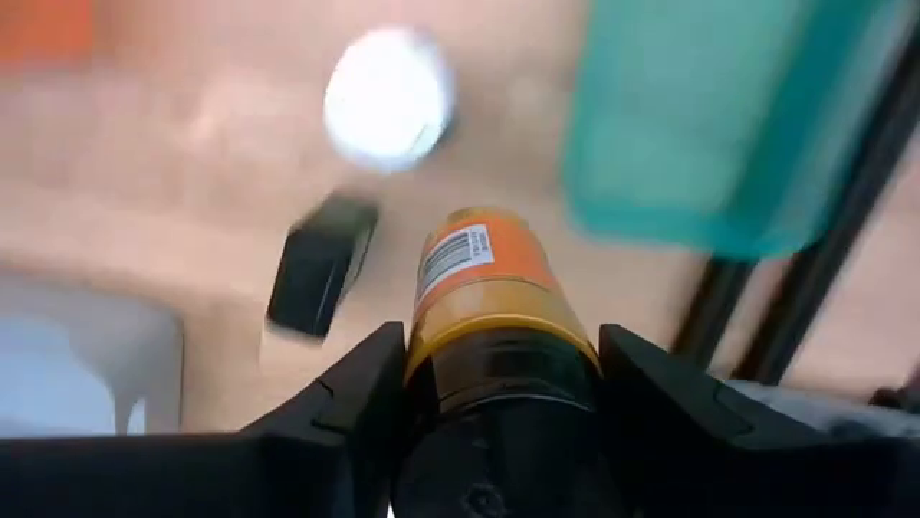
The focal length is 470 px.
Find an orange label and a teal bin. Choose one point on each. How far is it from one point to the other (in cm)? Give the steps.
Orange label: pixel (483, 246), depth ~ 11.4 cm
Teal bin: pixel (729, 85), depth ~ 26.8 cm
Offset across the image ~ 17.9 cm
Depth offset = 26.8 - 11.4 = 15.4 cm
Distance = sqrt(offset across the image**2 + depth offset**2) = sqrt(17.9**2 + 15.4**2) = 23.6 cm
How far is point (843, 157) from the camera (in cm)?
26.8
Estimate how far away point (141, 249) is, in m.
0.30
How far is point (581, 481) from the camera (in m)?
0.07
